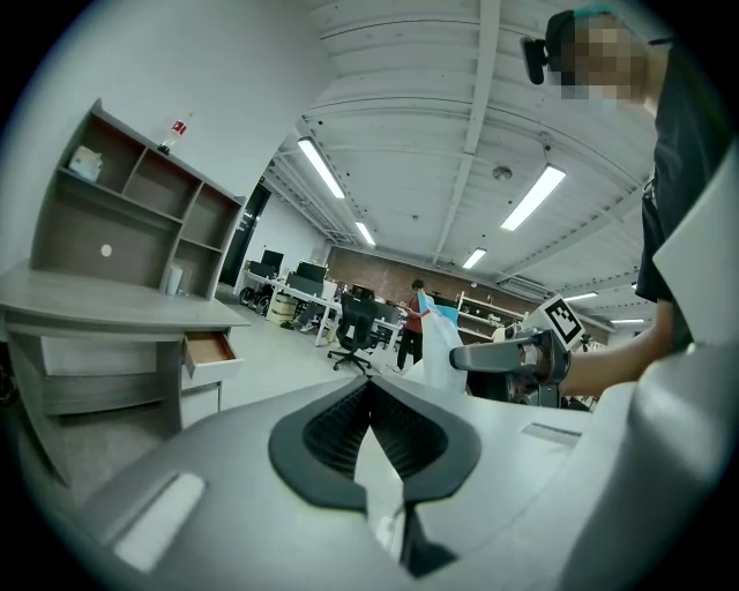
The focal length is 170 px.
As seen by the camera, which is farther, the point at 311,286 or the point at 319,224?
the point at 319,224

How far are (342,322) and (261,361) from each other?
110.1cm

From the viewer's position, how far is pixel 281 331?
281.9 centimetres

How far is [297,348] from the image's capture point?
2411 millimetres

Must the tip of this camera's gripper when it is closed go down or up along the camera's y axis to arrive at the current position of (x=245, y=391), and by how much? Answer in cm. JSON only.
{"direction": "down", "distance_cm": 75.0}

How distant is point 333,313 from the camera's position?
11.273ft

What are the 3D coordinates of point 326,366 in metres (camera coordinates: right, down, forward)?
(-0.555, 0.999, 2.146)

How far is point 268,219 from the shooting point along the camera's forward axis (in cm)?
378.5

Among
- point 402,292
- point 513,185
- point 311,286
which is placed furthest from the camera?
point 402,292

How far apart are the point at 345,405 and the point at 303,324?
3.474 meters

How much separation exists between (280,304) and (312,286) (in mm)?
830

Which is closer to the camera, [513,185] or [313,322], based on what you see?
[513,185]

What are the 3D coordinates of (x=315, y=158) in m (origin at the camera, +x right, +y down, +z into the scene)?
(-0.662, -1.663, 1.834)

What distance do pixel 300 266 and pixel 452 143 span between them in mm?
3004

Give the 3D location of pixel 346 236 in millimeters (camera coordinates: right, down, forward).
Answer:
(-611, -1559, 4808)

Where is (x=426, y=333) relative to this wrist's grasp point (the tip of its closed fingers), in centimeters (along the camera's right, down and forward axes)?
(6.2, -0.2, 9.0)

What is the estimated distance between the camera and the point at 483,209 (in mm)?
2354

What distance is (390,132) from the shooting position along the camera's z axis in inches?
63.58

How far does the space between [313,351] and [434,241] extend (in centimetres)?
365.7

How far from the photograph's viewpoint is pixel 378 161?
2.169 meters

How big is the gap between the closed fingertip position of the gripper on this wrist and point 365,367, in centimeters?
261.5

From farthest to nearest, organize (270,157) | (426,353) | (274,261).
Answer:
(274,261), (270,157), (426,353)

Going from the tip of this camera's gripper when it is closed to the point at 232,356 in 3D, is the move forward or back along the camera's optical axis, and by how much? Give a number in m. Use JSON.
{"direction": "forward", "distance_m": 0.486}

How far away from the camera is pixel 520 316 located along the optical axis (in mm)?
3818

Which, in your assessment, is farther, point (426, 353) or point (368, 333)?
point (368, 333)

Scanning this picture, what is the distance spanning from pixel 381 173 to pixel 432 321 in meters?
2.913

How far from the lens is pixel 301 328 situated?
322.3 centimetres
